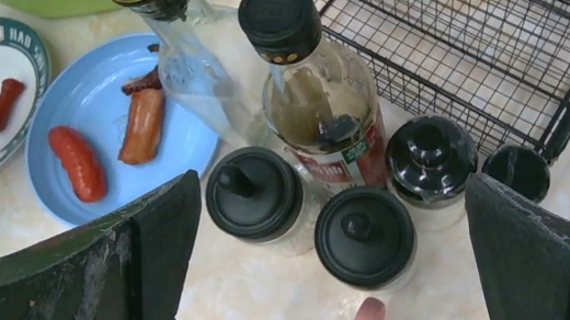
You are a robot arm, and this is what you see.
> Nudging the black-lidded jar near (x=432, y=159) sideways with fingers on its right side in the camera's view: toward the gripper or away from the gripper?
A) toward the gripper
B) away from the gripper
A)
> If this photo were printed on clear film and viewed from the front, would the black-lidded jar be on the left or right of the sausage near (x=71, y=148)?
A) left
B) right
B)
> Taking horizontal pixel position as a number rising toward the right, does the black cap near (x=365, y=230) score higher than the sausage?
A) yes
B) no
A)
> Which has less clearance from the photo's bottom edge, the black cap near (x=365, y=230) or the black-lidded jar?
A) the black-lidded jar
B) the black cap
B)
